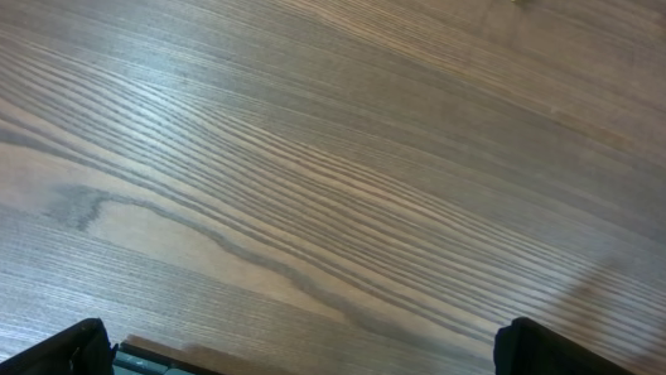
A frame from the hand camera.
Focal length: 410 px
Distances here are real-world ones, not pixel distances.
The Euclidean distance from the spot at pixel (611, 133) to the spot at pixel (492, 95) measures 13.8 cm.
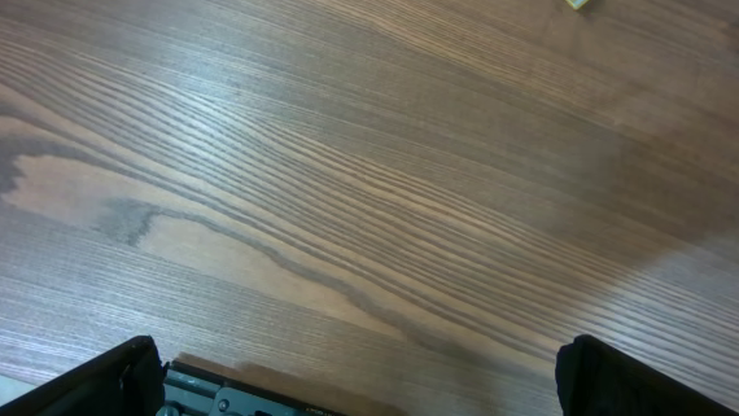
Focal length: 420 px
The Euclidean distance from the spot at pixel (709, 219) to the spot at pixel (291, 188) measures 43.1 cm.
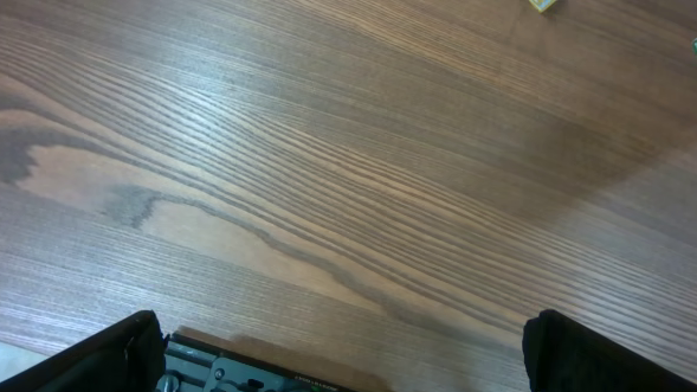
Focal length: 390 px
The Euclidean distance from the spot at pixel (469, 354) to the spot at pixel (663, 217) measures 27.2 cm.
